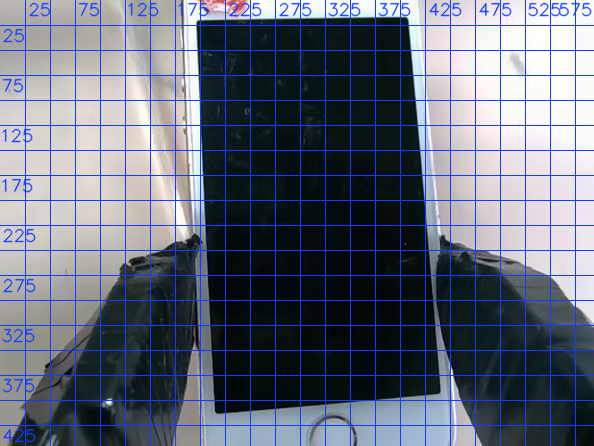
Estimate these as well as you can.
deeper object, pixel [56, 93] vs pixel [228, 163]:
Pixel [56, 93].
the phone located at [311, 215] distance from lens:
9.8 centimetres.
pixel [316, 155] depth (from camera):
10.1 centimetres.
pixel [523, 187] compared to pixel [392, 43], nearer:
Pixel [392, 43].
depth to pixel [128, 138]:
12.7 centimetres.
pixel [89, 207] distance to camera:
12.2 centimetres.
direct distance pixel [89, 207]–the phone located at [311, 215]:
6.5 centimetres.
